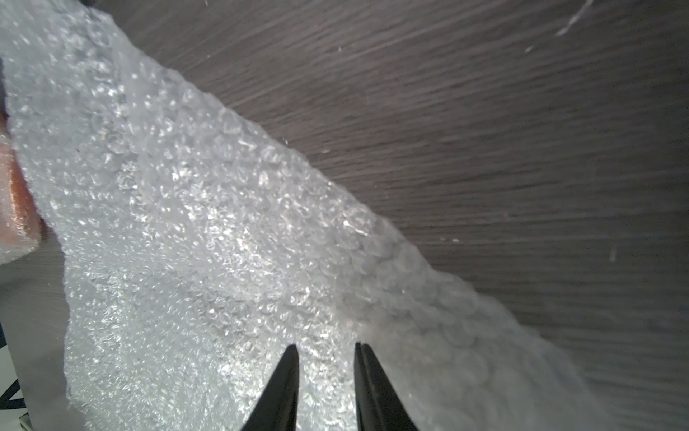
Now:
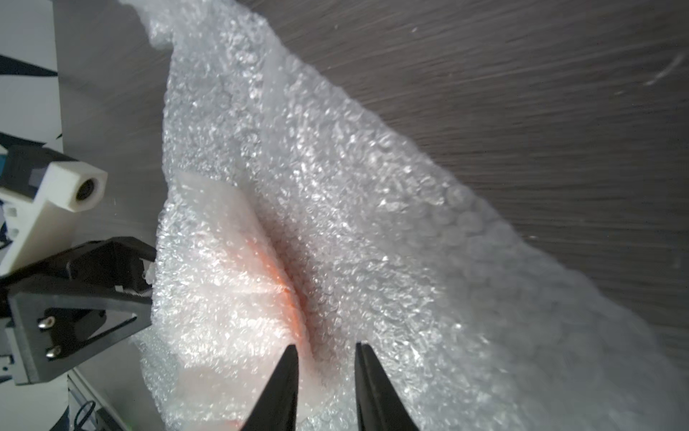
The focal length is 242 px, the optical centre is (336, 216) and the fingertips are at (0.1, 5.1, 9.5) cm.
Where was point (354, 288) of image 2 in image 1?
[280, 327]
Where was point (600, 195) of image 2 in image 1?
[520, 185]
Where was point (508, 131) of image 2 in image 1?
[411, 117]
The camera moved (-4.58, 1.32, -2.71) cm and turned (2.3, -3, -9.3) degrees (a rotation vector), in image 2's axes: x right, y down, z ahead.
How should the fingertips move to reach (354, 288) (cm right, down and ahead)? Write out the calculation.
Match in image 1: (280, 327)
Lens distortion: small
Without the rotation = (280, 327) rotated by (-2.3, 3, 9.3) degrees = (274, 328)
Disparity in x = 274 - 354 = -80 px
Pixels from centre = 274 - 336 = -62 px
Depth = (focal length * move right - pixels from centre * move ahead) / disparity = (242 * (-4.58) - (-62) * (-2.71)) / (-80) = (-1108.36 - 168.02) / (-80) = -1276.38 / (-80) = 16.0 cm
Right of the camera ≈ 1.2 cm
Down from the camera ≈ 4.5 cm
Offset = (right, down, depth) - fingertips = (1.2, 4.5, 16.0) - (0.1, 5.1, 9.5) = (1.1, -0.6, 6.5) cm
Is that point where the fingertips would close? no
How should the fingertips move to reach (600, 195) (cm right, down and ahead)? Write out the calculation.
Match in image 1: (520, 185)
Lens distortion: small
Without the rotation = (520, 185) rotated by (-2.3, 3, 9.3) degrees = (542, 226)
Disparity in x = 542 - 600 = -58 px
Pixels from centre = 542 - 336 = 206 px
Depth = (focal length * move right - pixels from centre * move ahead) / disparity = (242 * (-4.58) - 206 * (-2.71)) / (-58) = (-1108.36 - (-558.26)) / (-58) = -550.1 / (-58) = 9.5 cm
Right of the camera = (x - centre x) * depth / focal length = (600 - 336) * 9.5 / 242 = 10.4 cm
Down from the camera = (y - centre y) * depth / focal length = (195 - 216) * 9.5 / 242 = -0.8 cm
Offset = (right, down, depth) - fingertips = (10.4, -0.8, 9.5) - (0.1, 5.1, 9.5) = (10.3, -5.9, 0.0) cm
Is that point where the fingertips would close? no
